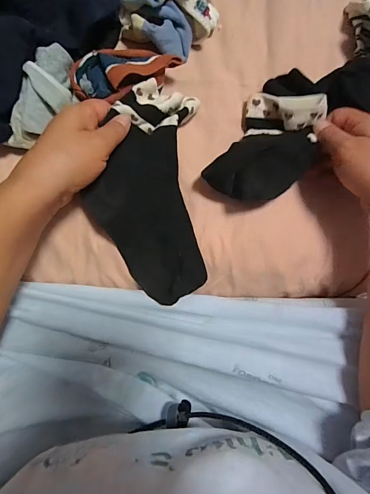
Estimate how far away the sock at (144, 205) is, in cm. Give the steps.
Edge pixels: (149, 78), (163, 305)
Actual size ≈ 22.3 cm
Apparent size = √((163 - 149)² + (305 - 78)²) = 227 px
Focal length ≈ 330 px
Distance = focal length × actual size / apparent size = 330 × 22.3 / 227 = 32.4 cm
